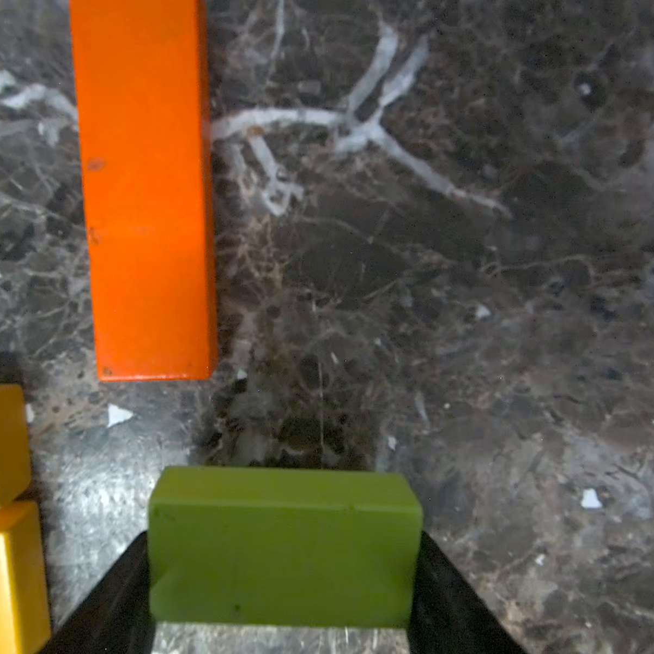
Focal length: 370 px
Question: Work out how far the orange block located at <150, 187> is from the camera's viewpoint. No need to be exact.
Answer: 9 centimeters

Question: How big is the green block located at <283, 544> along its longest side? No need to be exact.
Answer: 6 centimeters

